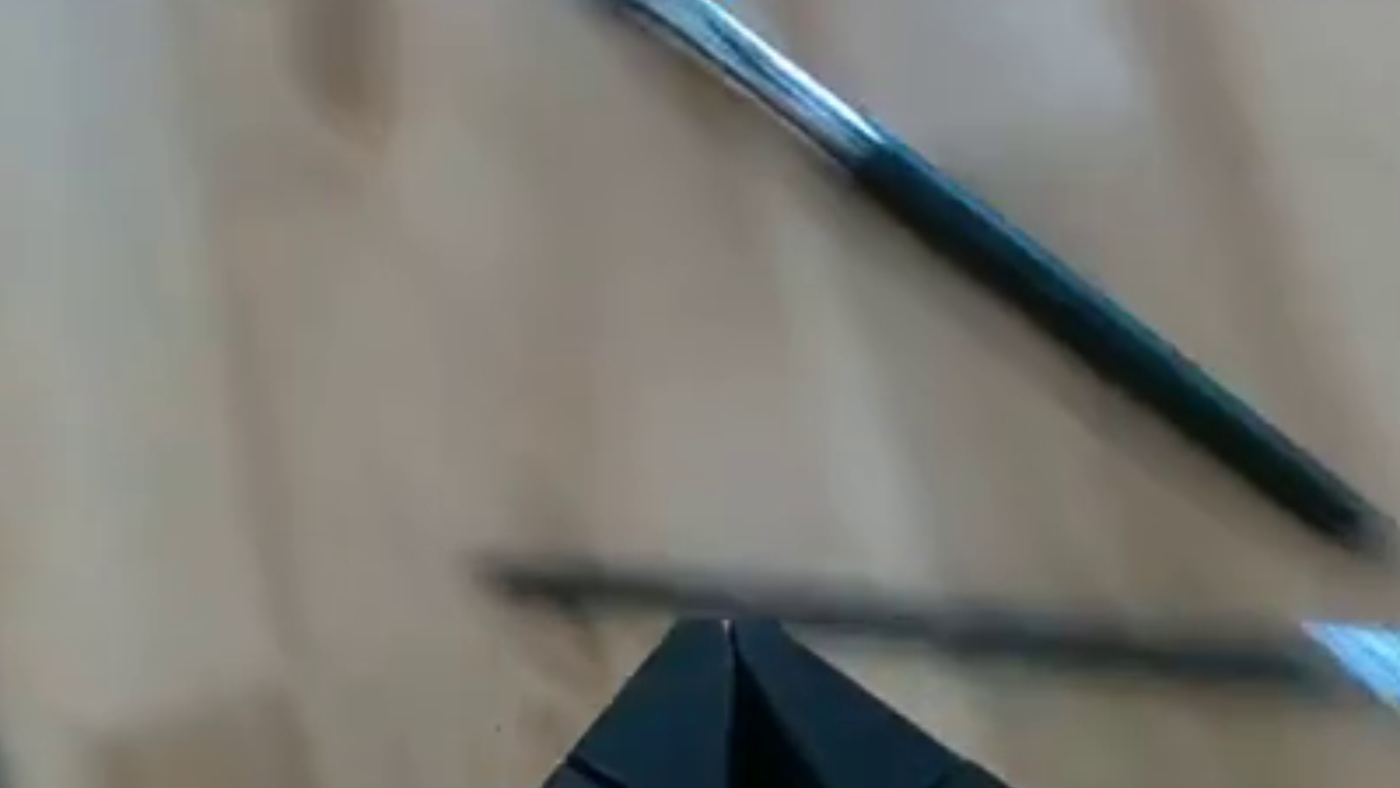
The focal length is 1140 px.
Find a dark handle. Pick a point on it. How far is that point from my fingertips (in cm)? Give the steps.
Where the fingertips would meet: at (745, 659), depth ~ 10.9 cm
Dark handle: at (1139, 362), depth ~ 14.3 cm
Ahead = object depth - fingertip depth = 14.3 - 10.9 = 3.4 cm
Right of the fingertips ~ 5.3 cm
Down from the fingertips ~ -3.2 cm
Total distance = sqrt(ahead**2 + right**2 + down**2) = sqrt(3.4**2 + 5.3**2 + (-3.2)**2) = 7.1 cm
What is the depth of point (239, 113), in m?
0.191
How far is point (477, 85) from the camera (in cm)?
17.9
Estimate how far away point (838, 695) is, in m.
0.087
